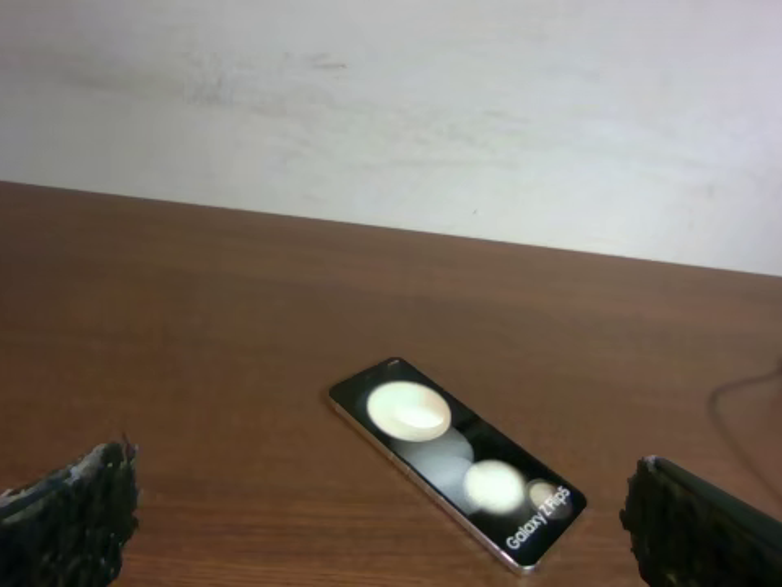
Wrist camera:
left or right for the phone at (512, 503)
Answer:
right
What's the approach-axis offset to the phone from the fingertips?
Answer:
149 millimeters
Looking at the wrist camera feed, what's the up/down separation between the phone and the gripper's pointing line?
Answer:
down by 168 millimeters
